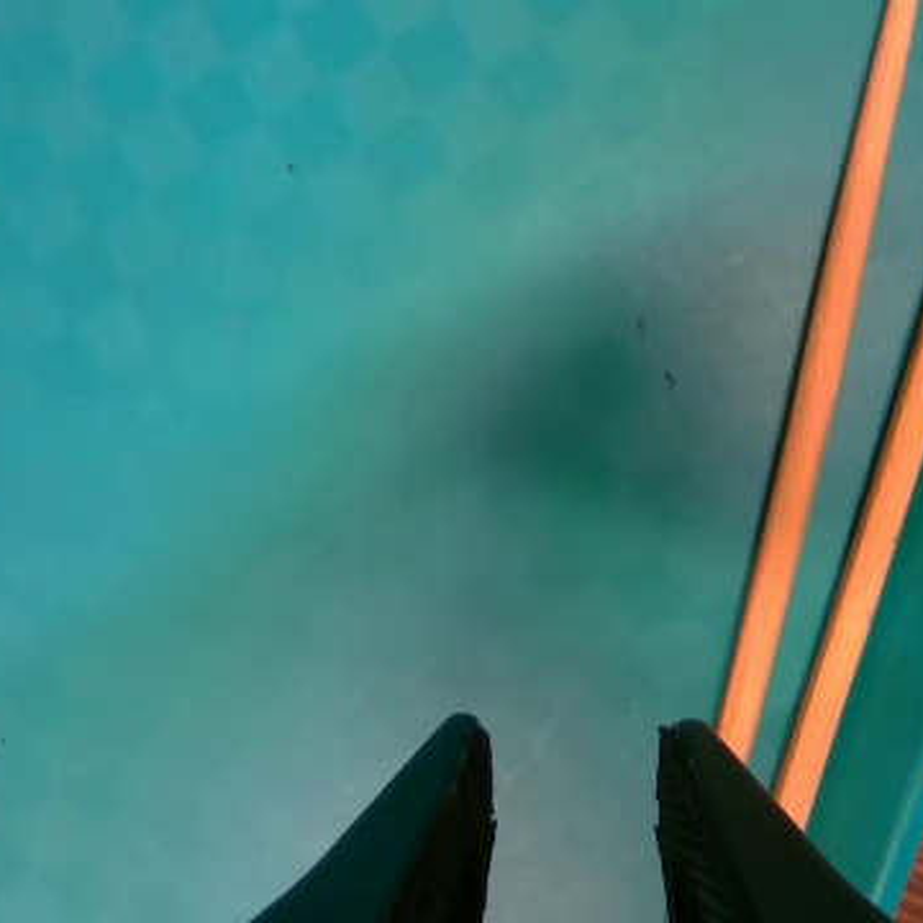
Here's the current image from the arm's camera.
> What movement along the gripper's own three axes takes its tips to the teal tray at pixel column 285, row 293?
left by 2.1 in; up by 1.4 in; forward by 3.0 in
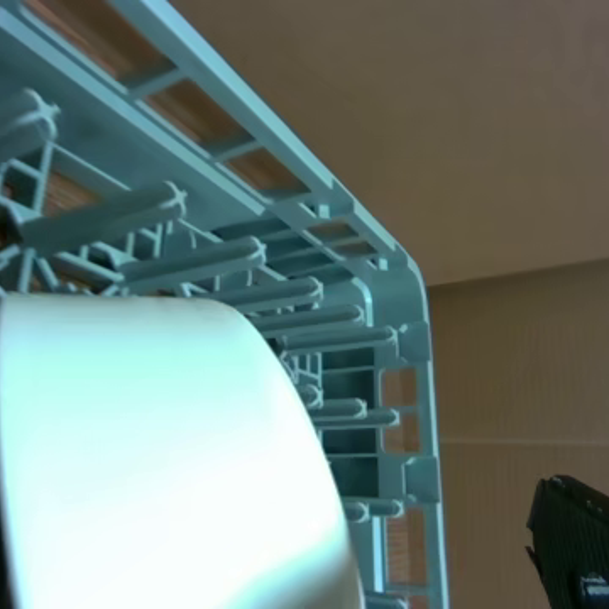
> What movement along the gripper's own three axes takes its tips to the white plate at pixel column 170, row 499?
left by 0.6 in; up by 0.5 in; back by 0.5 in
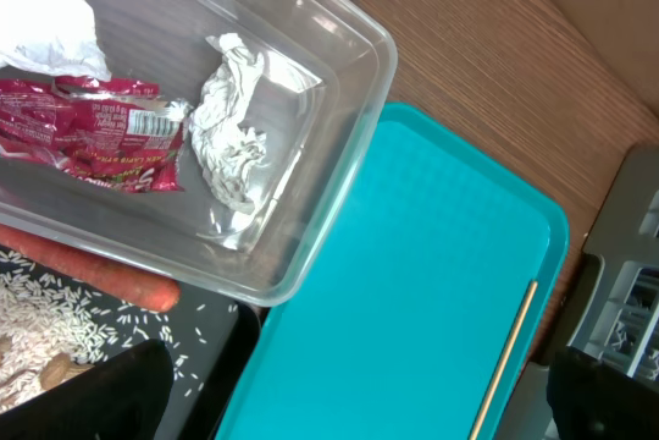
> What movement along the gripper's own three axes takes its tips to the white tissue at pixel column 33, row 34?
left by 7.7 in; up by 2.7 in; forward by 7.4 in
